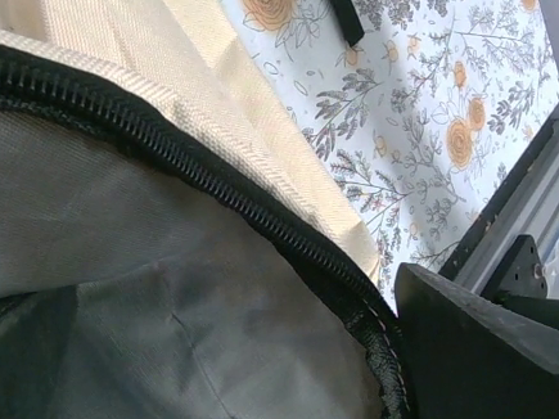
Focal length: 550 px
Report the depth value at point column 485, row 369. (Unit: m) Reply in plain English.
0.096 m, roughly.
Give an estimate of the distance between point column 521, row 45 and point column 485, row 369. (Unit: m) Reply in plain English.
Roughly 0.519 m in a straight line.
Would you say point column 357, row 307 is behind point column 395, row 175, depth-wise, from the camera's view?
No
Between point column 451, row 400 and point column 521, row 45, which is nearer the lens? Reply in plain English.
It looks like point column 451, row 400 is nearer.
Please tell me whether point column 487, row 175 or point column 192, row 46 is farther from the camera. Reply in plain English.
Point column 487, row 175.
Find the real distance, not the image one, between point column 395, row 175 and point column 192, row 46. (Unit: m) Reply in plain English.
I get 0.232 m.
